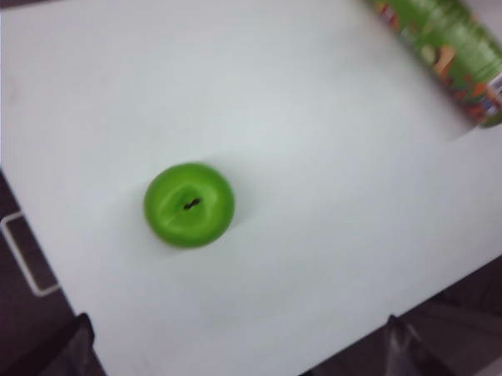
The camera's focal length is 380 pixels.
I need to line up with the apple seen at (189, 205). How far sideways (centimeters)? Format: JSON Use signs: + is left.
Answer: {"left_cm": 7}
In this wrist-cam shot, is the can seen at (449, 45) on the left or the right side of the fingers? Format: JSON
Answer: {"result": "right"}
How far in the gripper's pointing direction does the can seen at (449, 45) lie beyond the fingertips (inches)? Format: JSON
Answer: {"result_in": 13}
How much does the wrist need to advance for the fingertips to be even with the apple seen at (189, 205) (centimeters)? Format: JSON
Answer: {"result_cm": 21}
